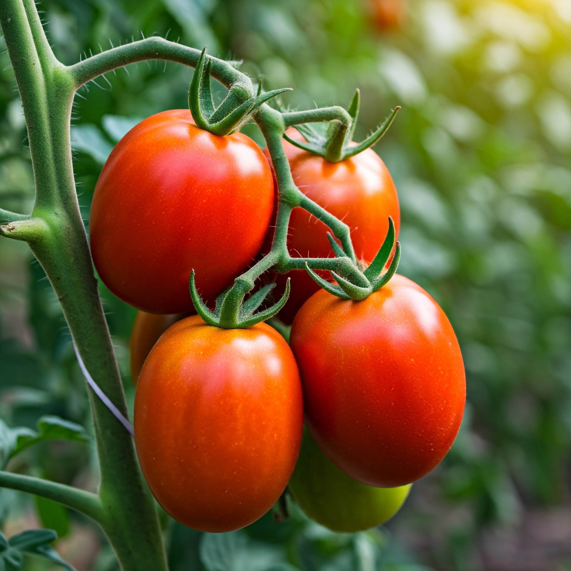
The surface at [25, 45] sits 29.8 centimeters from the camera.
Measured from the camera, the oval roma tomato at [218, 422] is 29.1 centimeters away.
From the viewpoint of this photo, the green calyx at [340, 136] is 32.9 centimeters away.
